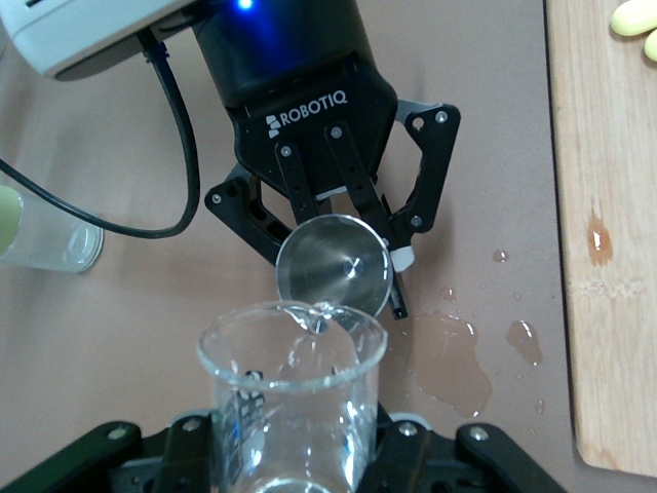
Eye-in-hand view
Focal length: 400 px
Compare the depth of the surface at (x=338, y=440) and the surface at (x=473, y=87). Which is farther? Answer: surface at (x=473, y=87)
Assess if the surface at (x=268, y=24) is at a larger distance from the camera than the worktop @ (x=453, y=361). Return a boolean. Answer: False
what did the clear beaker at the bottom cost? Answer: Can't tell the beaker's price from a photo.
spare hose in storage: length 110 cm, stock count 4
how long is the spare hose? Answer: The spare hose is 110 cm long.
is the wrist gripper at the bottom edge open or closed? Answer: Open, around the beaker
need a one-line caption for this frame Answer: A Robotiq gripper holds a small metal cup at the rim of a clear beaker, with liquid spilled on the surface nearby.
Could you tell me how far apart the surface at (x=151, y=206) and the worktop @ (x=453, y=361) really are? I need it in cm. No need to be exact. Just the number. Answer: 33
